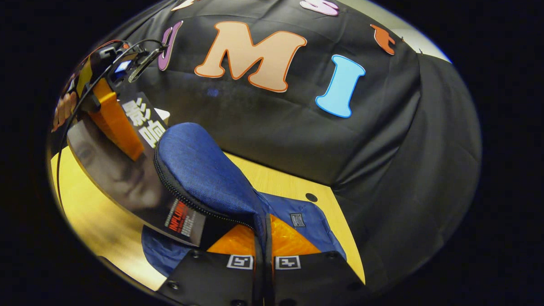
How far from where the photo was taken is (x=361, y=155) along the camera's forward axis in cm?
61.5

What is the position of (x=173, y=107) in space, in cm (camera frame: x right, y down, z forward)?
(-44.8, -24.1, 52.1)

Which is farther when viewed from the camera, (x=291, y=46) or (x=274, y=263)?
(x=291, y=46)

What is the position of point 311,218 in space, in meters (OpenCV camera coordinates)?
(0.104, 0.190, 0.331)

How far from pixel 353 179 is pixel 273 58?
743 millimetres

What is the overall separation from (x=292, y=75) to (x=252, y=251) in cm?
57.8

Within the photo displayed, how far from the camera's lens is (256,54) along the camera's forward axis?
42.3cm

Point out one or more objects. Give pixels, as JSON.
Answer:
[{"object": "dark-covered book", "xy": [125, 178]}]

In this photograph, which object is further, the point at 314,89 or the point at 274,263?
the point at 314,89

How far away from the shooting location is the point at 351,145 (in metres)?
0.597

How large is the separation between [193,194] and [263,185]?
0.433 meters

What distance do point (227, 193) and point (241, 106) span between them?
19.60 inches

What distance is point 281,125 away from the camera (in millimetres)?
567

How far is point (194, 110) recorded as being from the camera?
53.8 centimetres

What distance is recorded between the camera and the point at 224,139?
0.596 meters

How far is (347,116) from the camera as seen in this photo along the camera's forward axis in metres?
0.543

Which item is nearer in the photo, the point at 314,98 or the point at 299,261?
the point at 299,261

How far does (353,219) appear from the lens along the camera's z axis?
0.757 m
